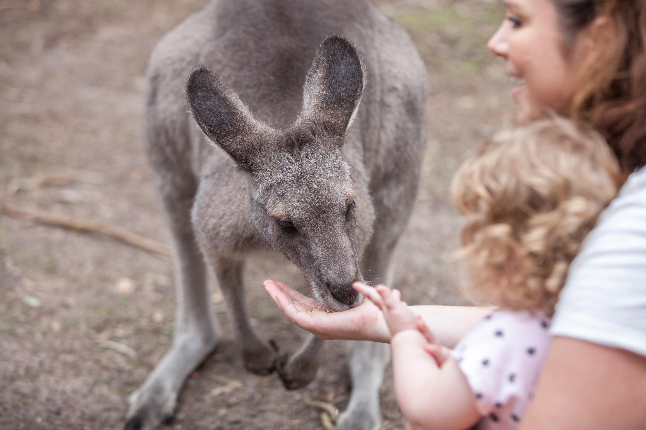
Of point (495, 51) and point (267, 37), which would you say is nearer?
point (495, 51)

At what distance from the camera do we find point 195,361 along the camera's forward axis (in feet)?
10.1

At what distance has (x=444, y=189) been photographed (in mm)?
4895

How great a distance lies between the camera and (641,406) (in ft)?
3.75

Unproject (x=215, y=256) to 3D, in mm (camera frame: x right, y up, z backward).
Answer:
(-468, -180, -2531)

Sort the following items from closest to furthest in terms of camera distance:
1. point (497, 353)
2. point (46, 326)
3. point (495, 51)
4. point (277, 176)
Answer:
point (497, 353)
point (495, 51)
point (277, 176)
point (46, 326)

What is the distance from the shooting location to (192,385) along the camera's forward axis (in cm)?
302

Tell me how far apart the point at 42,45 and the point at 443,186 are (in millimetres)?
5249

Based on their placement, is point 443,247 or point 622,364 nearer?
point 622,364

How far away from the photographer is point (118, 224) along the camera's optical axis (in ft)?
14.0

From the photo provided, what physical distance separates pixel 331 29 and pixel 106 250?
2.23m

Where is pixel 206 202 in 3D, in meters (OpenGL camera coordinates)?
(-0.51, 0.06, -2.52)

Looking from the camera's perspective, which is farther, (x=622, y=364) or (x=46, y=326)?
(x=46, y=326)

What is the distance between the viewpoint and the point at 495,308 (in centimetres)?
165

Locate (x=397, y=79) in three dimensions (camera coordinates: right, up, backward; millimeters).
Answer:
(377, 685, -2941)

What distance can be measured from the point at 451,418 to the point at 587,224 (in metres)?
0.54

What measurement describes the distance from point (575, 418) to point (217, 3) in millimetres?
2678

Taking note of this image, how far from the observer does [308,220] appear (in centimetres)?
203

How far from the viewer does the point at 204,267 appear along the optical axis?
10.4 feet

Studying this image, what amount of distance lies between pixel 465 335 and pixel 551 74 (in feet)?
2.58

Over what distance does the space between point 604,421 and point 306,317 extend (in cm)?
96

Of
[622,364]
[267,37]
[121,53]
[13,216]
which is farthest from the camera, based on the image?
[121,53]

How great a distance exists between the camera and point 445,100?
20.4 ft
